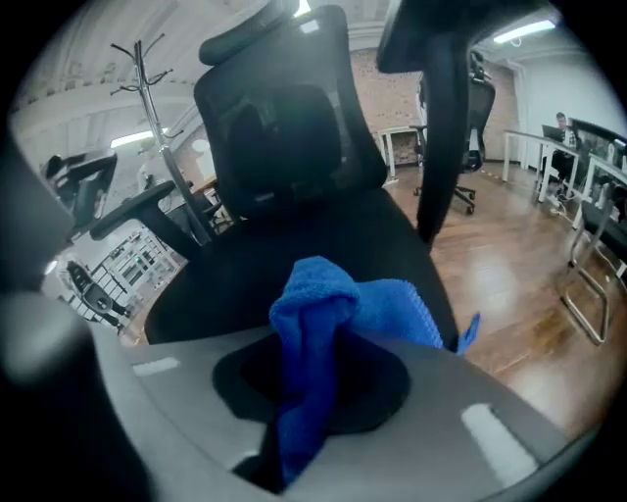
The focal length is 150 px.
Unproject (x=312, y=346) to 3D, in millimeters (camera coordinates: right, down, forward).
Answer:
(-2, 58, 78)

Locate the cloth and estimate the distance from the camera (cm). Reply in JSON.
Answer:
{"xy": [328, 315], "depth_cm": 8.2}

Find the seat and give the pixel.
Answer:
[295,256]

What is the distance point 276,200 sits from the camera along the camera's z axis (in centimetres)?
38.9

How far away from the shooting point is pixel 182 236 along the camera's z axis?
0.322m

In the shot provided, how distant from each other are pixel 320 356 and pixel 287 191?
369mm

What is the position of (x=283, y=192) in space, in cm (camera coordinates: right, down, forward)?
(-8.4, -14.6, 37.2)

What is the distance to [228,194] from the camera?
0.408 meters

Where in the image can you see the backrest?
[285,109]

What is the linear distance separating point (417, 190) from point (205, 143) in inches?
79.86

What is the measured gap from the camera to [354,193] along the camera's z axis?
1.106 ft

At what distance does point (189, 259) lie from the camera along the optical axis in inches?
13.99

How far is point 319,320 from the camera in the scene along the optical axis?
3.15 inches

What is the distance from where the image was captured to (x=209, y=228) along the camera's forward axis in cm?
66.9

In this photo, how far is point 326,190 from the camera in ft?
1.127

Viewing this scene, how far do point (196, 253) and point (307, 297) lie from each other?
1.496 ft
